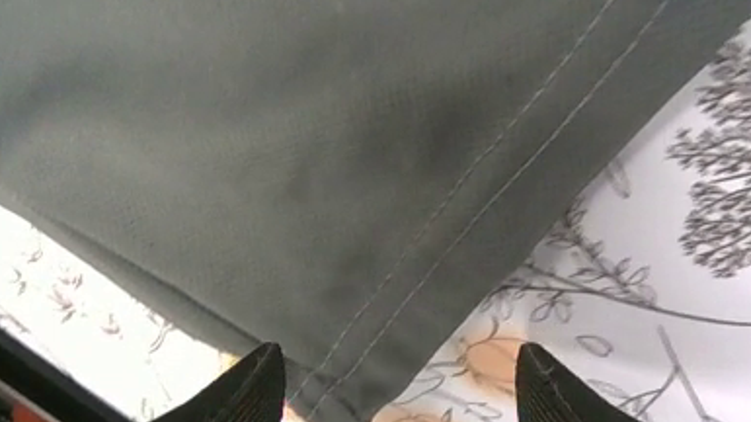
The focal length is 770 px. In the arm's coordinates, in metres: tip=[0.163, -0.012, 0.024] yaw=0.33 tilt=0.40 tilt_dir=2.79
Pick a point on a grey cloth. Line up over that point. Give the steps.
Grey cloth: at (293, 47)
Spot straight below the gripper: (420, 308)
Offset right in the image ≈ -0.024 m
Offset up in the image ≈ 0.054 m
Image right, in the arm's axes = (cos(yaw), sin(yaw)) = (cos(0.33), sin(0.33)) = (0.946, 0.324)
Image up, in the arm's axes = (-sin(yaw), cos(yaw)) = (-0.324, 0.946)
Move = offset right × image right + offset up × image up = -0.024 × (0.946, 0.324) + 0.054 × (-0.324, 0.946) = (-0.040, 0.043) m
New position = tip + move = (0.163, -0.012) + (-0.040, 0.043) = (0.123, 0.031) m
Length of the move = √((-0.040)² + 0.043²) = 0.059 m
Already lined up (within 0.02 m)? 0.059 ≥ 0.02, so no
